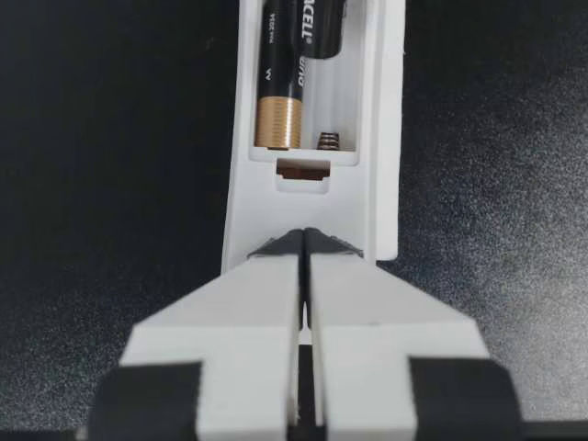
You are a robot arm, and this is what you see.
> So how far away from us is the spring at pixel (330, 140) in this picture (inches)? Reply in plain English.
Looking through the camera, the spring at pixel (330, 140) is about 6.5 inches away.
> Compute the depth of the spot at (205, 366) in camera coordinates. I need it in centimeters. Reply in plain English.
The spot at (205, 366) appears at a camera distance of 6.0 centimeters.
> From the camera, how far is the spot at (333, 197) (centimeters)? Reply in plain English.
The spot at (333, 197) sits 15.6 centimeters from the camera.
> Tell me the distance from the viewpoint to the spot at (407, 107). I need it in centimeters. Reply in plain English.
The range from the camera to the spot at (407, 107) is 19.1 centimeters.
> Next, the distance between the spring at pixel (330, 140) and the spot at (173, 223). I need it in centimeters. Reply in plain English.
A string stretched from the spring at pixel (330, 140) to the spot at (173, 223) would measure 6.0 centimeters.
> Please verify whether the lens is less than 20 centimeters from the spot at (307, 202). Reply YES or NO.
YES.
